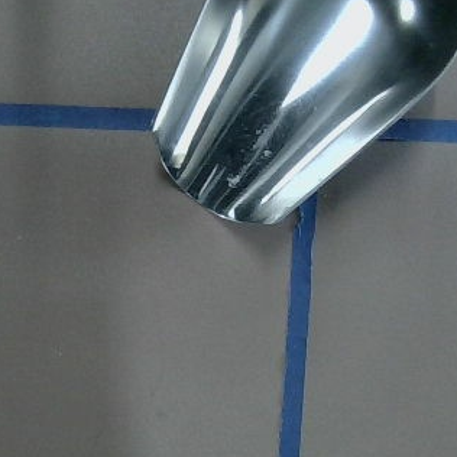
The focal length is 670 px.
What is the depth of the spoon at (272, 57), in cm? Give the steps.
Actual size ≈ 9.1 cm
Edges: (197, 24), (401, 113)
Apparent size = √((401 − 197)² + (113 − 24)²) = 223 px
Distance from the camera = focal length × actual size ÷ apparent size = 670 × 9.1 ÷ 223 = 27.3 cm
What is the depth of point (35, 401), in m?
0.32
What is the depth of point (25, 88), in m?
0.31
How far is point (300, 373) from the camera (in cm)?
31.9
